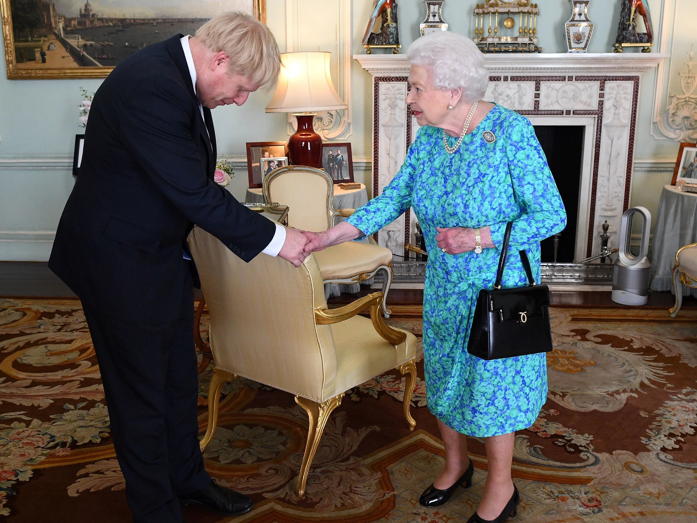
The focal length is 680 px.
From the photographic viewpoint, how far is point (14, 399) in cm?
310

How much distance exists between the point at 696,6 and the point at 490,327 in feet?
13.5

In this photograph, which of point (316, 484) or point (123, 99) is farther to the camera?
point (316, 484)

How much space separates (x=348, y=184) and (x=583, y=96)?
177 cm

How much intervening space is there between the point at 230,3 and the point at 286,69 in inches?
38.2

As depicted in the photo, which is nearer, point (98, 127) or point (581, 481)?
point (98, 127)

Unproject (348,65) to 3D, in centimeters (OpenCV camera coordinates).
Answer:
(0, -146, 508)

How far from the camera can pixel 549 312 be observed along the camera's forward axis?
354cm

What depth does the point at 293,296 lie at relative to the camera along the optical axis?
213 cm

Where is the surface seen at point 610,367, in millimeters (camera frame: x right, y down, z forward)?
(1307, 527, 3426)

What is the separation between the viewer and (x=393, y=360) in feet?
8.37

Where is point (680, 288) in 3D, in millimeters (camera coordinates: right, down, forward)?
(1993, 164, 4126)

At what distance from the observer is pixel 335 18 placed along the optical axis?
501 centimetres

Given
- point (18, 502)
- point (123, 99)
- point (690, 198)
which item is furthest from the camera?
point (690, 198)

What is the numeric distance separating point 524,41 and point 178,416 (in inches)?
147

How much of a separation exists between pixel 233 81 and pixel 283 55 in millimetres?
2844

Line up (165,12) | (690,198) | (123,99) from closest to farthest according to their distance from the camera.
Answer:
(123,99), (690,198), (165,12)

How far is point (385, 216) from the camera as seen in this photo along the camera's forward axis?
7.32 ft

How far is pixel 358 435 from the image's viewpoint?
9.06 ft

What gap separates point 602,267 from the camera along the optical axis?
4925mm

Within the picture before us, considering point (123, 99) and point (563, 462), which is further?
point (563, 462)

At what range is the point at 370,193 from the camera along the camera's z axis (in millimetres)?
5213

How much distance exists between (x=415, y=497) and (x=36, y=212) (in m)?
4.48
